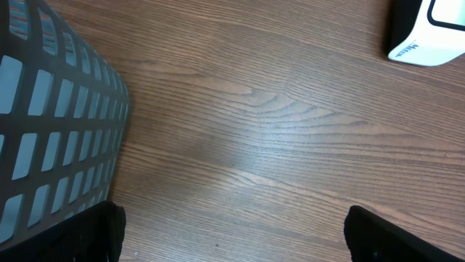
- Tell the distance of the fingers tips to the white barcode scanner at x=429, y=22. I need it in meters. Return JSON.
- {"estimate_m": 0.364}
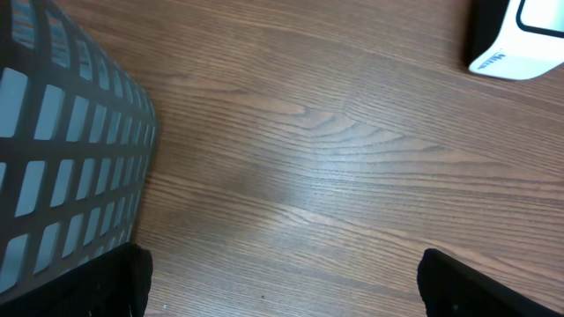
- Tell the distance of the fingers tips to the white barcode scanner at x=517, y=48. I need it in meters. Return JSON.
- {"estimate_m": 0.367}
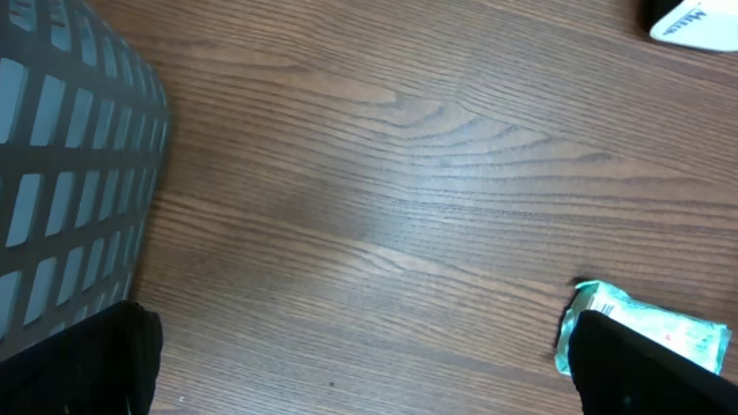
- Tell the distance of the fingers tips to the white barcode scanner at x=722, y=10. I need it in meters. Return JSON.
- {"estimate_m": 0.367}
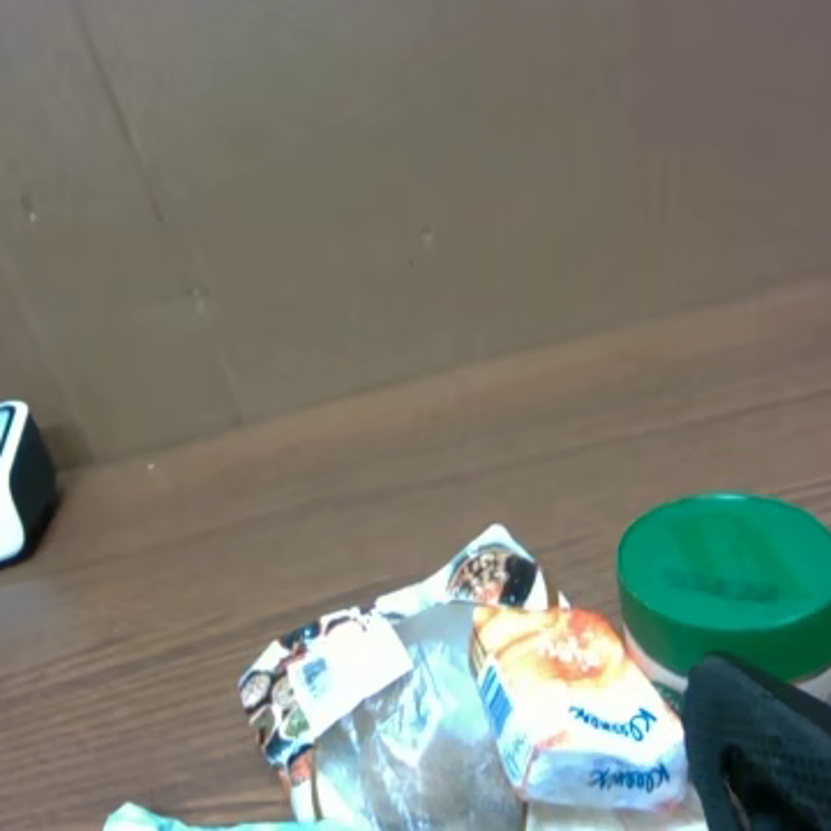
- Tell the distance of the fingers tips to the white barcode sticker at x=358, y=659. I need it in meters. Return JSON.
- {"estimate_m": 0.226}
